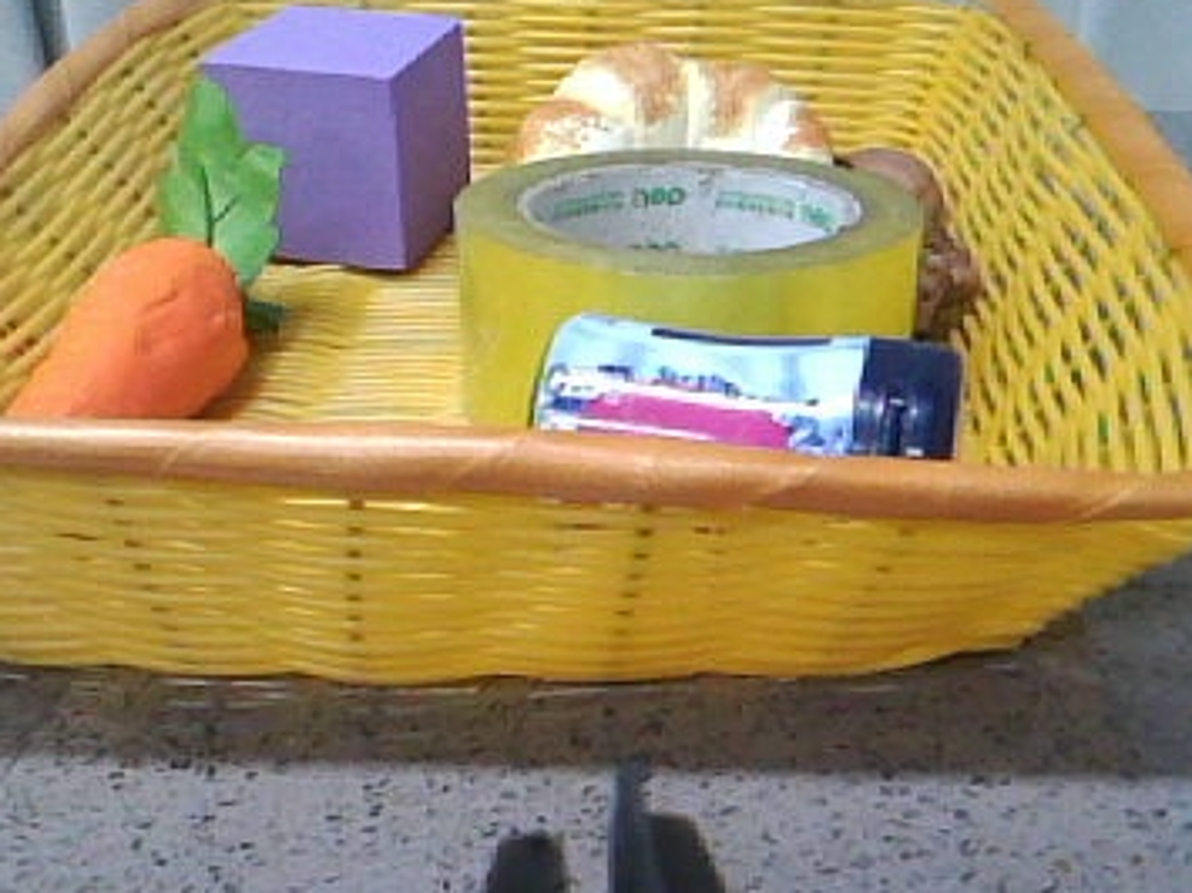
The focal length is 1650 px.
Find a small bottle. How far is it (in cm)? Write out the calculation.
Position in the image: (750, 387)
Opposite edges: (540, 373), (959, 405)
Size in the image = sqrt((959 - 540)^2 + (405 - 373)^2) = 420 px
True size: about 7.6 cm
Depth = focal length * true size / size in the image = 1650 * 7.6 / 420 = 29.9 cm
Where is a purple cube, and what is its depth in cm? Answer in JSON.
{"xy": [340, 132], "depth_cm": 47.6}
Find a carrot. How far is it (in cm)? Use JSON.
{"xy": [139, 334], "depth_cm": 37.5}
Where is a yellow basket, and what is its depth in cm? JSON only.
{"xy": [518, 562], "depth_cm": 26.5}
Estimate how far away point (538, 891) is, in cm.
10.2
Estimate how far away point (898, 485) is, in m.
0.243
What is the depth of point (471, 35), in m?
0.581
